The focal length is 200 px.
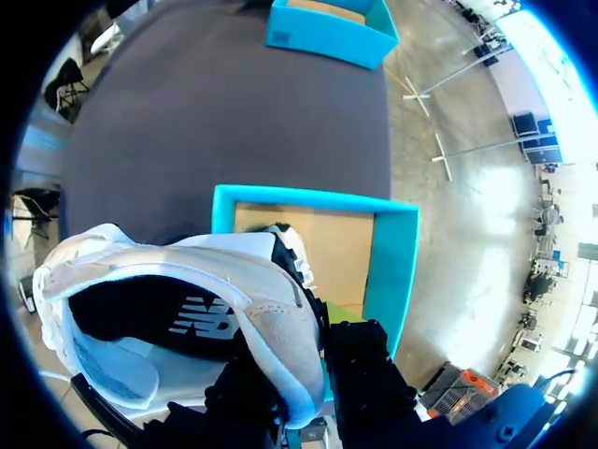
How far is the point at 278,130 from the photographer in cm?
35.6

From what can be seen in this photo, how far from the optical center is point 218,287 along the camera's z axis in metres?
0.075

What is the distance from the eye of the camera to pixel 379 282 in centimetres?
37.2

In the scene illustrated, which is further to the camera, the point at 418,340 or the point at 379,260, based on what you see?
the point at 418,340

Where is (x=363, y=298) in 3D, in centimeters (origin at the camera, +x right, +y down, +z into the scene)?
(11.6, 15.7, 42.2)

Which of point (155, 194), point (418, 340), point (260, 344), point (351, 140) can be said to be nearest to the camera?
point (260, 344)

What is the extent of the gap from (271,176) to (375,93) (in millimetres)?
355

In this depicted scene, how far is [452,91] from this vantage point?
1.538 m

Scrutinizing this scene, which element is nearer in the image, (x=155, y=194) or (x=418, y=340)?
(x=155, y=194)

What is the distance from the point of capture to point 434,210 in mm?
1463

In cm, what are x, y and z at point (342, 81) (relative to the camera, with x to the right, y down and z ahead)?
(7.5, -36.5, 38.1)

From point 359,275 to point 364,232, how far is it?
95mm

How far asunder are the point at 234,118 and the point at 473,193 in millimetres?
2366

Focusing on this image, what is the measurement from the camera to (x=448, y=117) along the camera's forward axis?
4.918 ft

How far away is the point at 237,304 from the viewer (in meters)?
0.072

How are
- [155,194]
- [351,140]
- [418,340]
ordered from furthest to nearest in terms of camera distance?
[418,340] → [351,140] → [155,194]

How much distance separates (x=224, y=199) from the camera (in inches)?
9.59

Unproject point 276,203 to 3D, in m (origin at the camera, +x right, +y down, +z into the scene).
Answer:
(-0.065, -0.048, 0.349)

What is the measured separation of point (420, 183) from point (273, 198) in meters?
1.486

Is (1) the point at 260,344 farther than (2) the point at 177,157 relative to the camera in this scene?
No

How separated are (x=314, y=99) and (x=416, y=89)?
1.780 m

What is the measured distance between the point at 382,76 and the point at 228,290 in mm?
616

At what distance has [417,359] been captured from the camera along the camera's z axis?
63.46 inches
